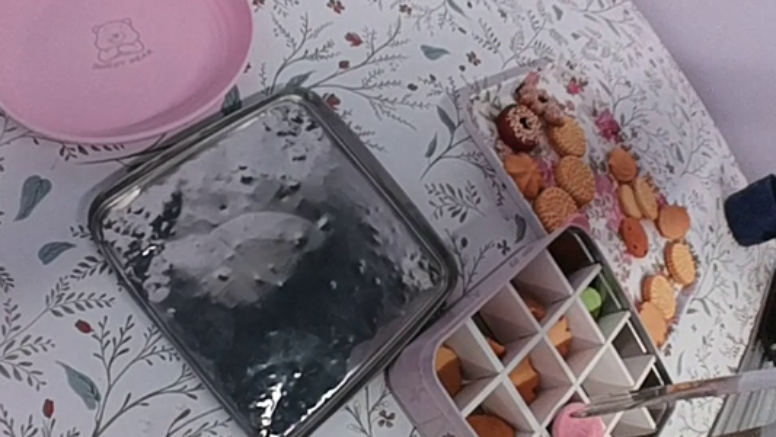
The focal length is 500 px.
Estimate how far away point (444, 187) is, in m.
0.381
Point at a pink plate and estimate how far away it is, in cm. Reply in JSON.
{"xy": [114, 40], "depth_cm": 29.6}
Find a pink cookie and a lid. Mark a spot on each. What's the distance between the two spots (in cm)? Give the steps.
Pink cookie: pixel (577, 434), depth: about 30.2 cm
Lid: pixel (265, 241), depth: about 30.2 cm
Difference across the image: about 24.2 cm
Depth difference = 30.2 - 30.2 = 0.0 cm
Straight-line distance = sqrt(difference across the image^2 + depth difference^2) = sqrt(24.2^2 + 0.0^2) = 24.2 cm
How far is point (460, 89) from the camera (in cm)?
42.8
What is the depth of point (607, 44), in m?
0.602
